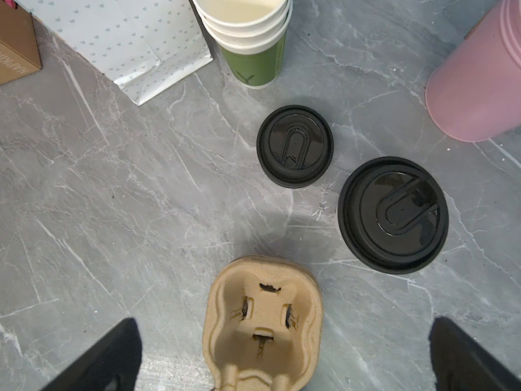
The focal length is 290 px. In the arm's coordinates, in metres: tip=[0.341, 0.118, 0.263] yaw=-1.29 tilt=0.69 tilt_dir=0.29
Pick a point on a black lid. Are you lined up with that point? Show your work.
Black lid: at (392, 201)
Spot straight below the gripper: (288, 274)
Error right in the picture ≈ 0.083 m
Error up in the picture ≈ 0.056 m
Picture right, in the arm's axes = (cos(yaw), sin(yaw)) = (cos(-1.29), sin(-1.29)) = (0.277, -0.961)
Picture up, in the arm's axes = (-sin(yaw), cos(yaw)) = (0.961, 0.277)
Move = error right × picture right + error up × picture up = 0.083 × (0.277, -0.961) + 0.056 × (0.961, 0.277) = (0.077, -0.064) m
Goal = tip + move = (0.341, 0.118) + (0.077, -0.064) = (0.418, 0.054) m
Length of the move = √(0.077² + (-0.064)²) = 0.100 m
Lined up (within 0.02 m)? 0.100 ≥ 0.02, so no
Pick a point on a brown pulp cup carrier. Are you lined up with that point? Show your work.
Brown pulp cup carrier: at (263, 319)
Spot straight below the gripper: (288, 274)
Error right in the picture ≈ -0.025 m
Error up in the picture ≈ -0.047 m
Picture right, in the arm's axes = (cos(yaw), sin(yaw)) = (cos(-1.29), sin(-1.29)) = (0.277, -0.961)
Picture up, in the arm's axes = (-sin(yaw), cos(yaw)) = (0.961, 0.277)
Move = error right × picture right + error up × picture up = -0.025 × (0.277, -0.961) + (-0.047) × (0.961, 0.277) = (-0.052, 0.011) m
Goal = tip + move = (0.341, 0.118) + (-0.052, 0.011) = (0.289, 0.129) m
Length of the move = √((-0.052)² + 0.011²) = 0.053 m
Lined up (within 0.02 m)? 0.053 ≥ 0.02, so no
